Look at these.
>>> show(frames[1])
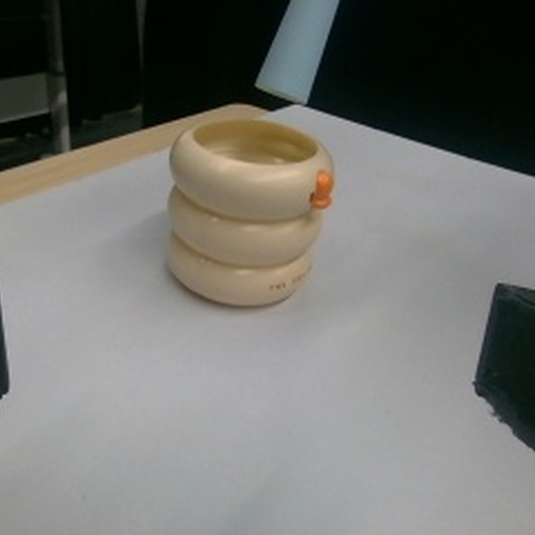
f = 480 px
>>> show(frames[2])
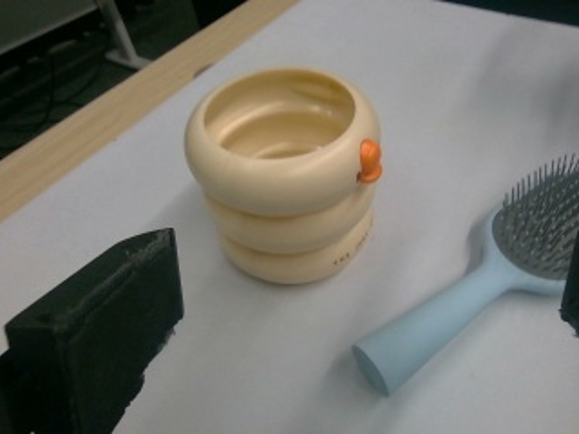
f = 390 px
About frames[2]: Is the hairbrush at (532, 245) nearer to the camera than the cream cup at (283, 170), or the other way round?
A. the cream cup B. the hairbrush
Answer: A. the cream cup
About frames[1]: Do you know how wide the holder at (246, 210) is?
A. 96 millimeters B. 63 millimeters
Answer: A. 96 millimeters
